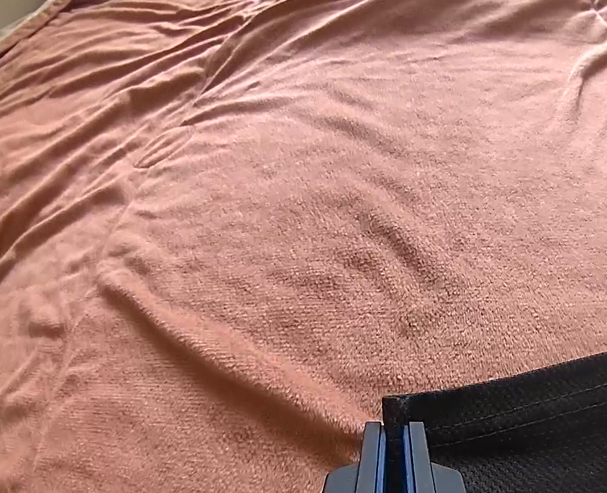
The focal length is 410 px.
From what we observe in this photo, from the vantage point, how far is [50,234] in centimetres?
26.5

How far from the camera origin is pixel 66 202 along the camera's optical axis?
0.928ft

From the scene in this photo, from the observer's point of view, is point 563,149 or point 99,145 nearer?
point 563,149

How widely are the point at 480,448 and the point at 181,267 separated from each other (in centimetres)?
15.3

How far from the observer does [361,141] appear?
219mm

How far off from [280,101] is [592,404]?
0.263m

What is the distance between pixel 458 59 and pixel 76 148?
1.069 ft

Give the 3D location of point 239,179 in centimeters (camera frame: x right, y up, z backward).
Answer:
(-3.7, 3.9, -22.7)

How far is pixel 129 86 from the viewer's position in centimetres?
36.3

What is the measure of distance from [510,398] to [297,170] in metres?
0.158

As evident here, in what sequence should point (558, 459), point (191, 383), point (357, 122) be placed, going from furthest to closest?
point (357, 122), point (191, 383), point (558, 459)

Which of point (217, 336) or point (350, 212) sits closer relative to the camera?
point (217, 336)

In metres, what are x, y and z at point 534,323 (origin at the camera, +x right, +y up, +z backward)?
(0.081, -0.025, -0.123)

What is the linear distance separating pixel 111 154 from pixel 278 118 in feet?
0.498

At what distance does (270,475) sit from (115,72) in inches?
17.26

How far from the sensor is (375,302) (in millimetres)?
146

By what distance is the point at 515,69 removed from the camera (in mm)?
248

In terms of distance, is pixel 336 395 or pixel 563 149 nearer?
pixel 336 395

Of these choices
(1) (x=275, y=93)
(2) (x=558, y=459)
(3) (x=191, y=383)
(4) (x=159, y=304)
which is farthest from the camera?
(1) (x=275, y=93)

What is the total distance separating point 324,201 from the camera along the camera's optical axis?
19.3cm

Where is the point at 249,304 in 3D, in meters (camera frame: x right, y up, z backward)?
(-0.023, -0.023, -0.163)

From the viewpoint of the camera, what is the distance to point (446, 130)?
21.0cm

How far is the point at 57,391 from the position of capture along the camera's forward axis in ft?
0.548
